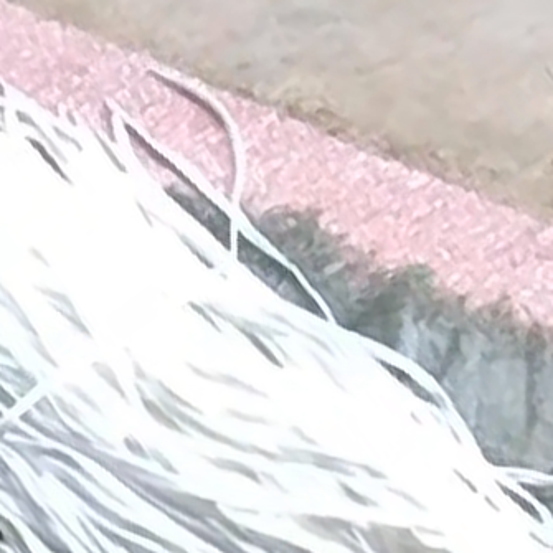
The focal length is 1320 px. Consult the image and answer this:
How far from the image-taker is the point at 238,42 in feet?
3.825

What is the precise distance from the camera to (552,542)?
2.767 ft

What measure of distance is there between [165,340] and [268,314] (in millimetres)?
78

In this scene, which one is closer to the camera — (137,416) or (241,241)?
(137,416)

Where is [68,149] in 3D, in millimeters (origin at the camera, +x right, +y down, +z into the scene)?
(-161, -98, 1035)

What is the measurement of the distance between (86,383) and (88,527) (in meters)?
0.096

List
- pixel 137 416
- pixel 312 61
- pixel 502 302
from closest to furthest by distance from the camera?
1. pixel 137 416
2. pixel 502 302
3. pixel 312 61

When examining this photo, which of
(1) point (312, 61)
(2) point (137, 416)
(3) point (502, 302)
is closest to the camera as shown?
(2) point (137, 416)

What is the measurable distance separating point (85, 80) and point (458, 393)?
40.6 centimetres

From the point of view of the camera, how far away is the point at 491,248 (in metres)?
0.999

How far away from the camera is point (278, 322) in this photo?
0.929 meters

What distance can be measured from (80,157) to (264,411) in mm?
282

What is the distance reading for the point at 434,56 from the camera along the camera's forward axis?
1.167 meters

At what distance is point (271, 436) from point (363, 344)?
4.24 inches

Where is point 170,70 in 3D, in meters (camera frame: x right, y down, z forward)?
(-0.086, -0.168, 1.087)

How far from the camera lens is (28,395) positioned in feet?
2.836

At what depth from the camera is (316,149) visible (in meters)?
1.048

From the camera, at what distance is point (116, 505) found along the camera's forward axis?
32.77 inches

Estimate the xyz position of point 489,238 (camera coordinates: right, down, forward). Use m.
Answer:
(0.163, -0.029, 1.006)

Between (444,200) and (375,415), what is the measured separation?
0.222 m

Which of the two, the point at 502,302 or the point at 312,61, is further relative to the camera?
the point at 312,61

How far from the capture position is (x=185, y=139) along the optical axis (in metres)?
1.050
